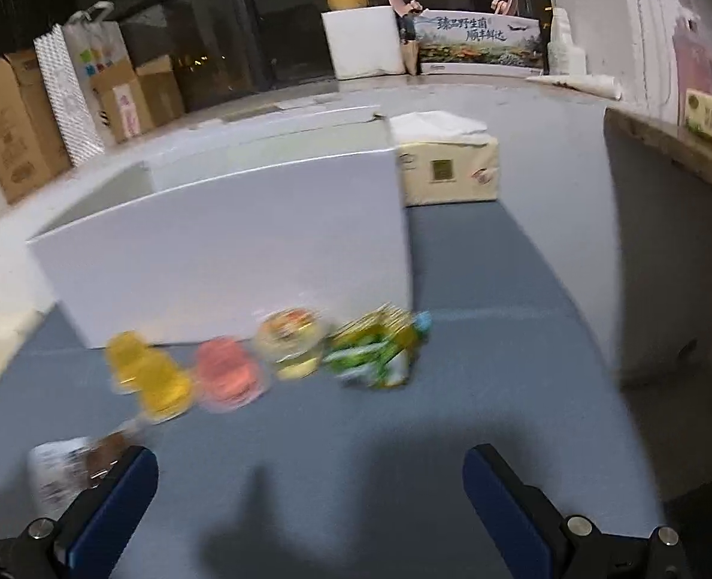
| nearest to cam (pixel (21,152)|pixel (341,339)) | pixel (341,339) |
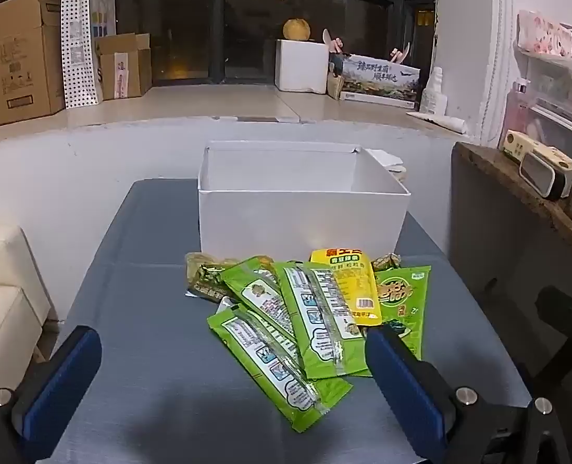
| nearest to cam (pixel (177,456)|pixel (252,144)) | pixel (177,456) |
